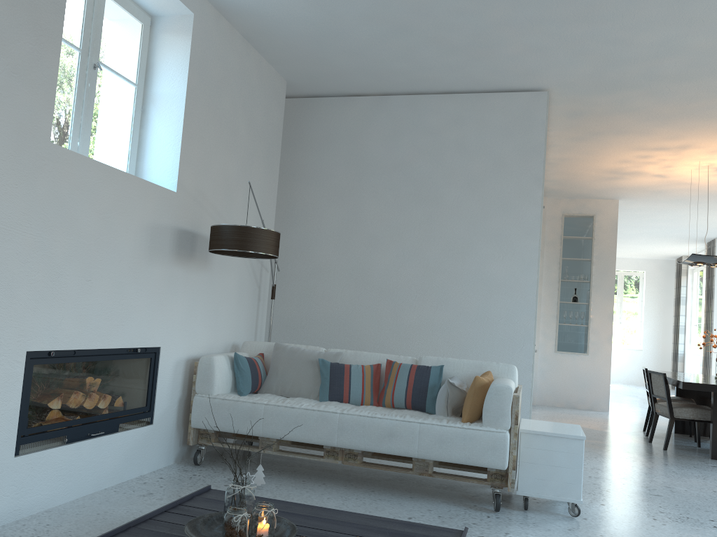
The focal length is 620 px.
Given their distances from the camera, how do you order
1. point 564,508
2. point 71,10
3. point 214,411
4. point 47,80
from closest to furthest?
point 47,80, point 71,10, point 564,508, point 214,411

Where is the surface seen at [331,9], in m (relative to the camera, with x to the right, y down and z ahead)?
(-0.19, -1.87, 4.34)

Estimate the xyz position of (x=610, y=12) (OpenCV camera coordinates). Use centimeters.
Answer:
(167, -175, 410)

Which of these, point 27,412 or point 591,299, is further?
point 591,299

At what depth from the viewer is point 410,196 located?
569cm

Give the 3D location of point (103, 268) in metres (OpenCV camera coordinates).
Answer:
(-1.42, -0.04, 3.46)

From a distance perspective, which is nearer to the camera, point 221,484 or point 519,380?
point 221,484

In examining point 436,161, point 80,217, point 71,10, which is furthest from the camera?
point 436,161

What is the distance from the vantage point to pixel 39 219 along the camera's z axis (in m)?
3.00

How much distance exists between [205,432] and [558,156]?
5350 mm

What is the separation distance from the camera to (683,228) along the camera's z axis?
1150cm

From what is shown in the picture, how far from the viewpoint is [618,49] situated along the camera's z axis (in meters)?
4.62

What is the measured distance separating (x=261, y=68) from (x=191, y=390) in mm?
2713

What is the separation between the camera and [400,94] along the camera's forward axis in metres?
5.86

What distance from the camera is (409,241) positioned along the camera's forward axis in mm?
5656

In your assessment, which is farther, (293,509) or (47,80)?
(47,80)

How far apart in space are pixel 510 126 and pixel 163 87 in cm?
297

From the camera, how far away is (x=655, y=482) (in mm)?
4805

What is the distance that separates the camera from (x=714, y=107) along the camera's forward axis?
558 centimetres

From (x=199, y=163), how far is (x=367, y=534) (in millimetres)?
2842

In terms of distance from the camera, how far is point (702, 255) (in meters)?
6.95

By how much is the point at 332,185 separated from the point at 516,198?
1710 mm

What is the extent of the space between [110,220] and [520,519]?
290 cm
